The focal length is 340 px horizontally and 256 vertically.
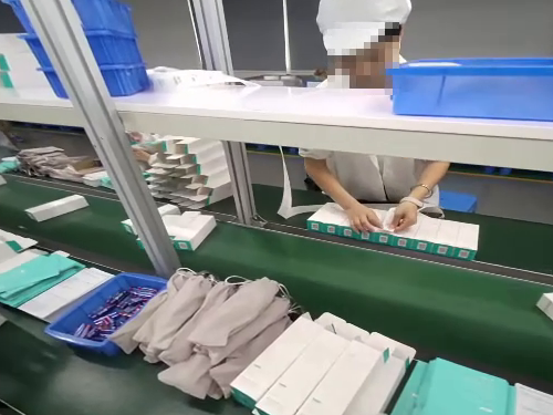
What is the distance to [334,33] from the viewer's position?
2.339ft

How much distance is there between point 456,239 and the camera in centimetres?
82.9

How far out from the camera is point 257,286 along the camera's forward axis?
0.562 meters

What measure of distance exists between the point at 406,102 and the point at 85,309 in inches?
29.45

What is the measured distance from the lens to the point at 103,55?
1.973ft

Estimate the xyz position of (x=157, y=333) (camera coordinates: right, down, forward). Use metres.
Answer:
(-0.190, 0.270, 0.553)

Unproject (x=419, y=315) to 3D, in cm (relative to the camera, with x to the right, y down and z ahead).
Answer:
(27.6, 27.4, 61.7)

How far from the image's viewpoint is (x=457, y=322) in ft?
1.973

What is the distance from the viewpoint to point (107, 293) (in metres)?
0.753

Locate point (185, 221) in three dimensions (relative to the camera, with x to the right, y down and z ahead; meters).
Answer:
(-0.255, 0.058, 1.015)

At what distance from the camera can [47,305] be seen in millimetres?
735

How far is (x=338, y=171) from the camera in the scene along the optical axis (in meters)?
1.074

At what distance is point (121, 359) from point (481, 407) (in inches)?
24.28

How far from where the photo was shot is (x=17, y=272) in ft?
2.736
